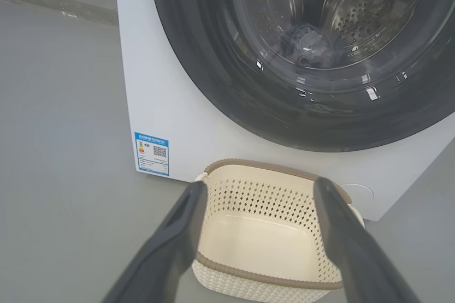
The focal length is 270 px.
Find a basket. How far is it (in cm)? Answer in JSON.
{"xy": [261, 262], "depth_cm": 51.3}
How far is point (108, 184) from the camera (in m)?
0.553
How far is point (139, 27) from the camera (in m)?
0.385
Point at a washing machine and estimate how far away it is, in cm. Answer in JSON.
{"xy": [317, 59], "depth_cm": 42.6}
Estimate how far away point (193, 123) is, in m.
0.484
